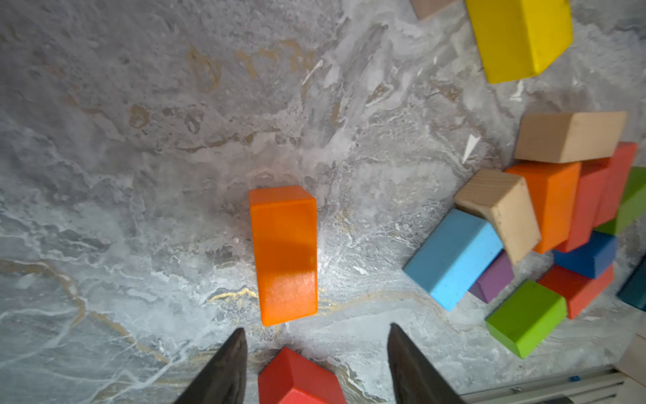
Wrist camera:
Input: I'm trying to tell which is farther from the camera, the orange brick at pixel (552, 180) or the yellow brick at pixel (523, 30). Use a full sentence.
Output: Of the orange brick at pixel (552, 180) and the yellow brick at pixel (523, 30), the one farther from the camera is the orange brick.
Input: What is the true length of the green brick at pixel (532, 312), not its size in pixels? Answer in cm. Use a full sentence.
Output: The real-world length of the green brick at pixel (532, 312) comes to approximately 6.4 cm.
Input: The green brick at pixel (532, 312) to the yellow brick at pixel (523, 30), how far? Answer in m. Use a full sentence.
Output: Taking depth into account, the green brick at pixel (532, 312) and the yellow brick at pixel (523, 30) are 0.215 m apart.
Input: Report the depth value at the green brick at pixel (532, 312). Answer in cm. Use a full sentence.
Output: In this image, the depth of the green brick at pixel (532, 312) is roughly 20.4 cm.
